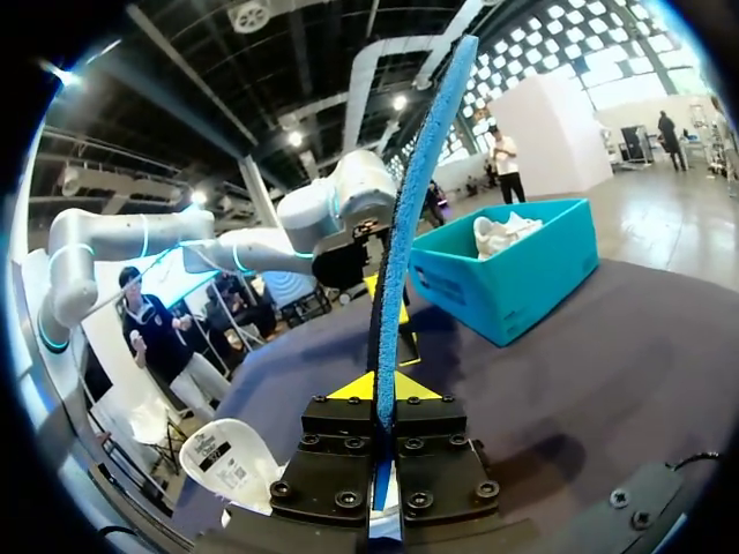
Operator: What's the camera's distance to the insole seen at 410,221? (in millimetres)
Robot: 69 millimetres
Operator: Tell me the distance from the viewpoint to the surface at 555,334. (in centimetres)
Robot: 28.1 centimetres
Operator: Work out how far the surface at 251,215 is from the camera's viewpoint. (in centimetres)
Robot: 665.8 centimetres
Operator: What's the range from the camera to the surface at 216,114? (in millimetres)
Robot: 3282 millimetres
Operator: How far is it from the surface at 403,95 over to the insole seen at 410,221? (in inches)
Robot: 296.9 inches
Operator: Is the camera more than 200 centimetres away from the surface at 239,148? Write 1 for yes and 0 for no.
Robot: 1
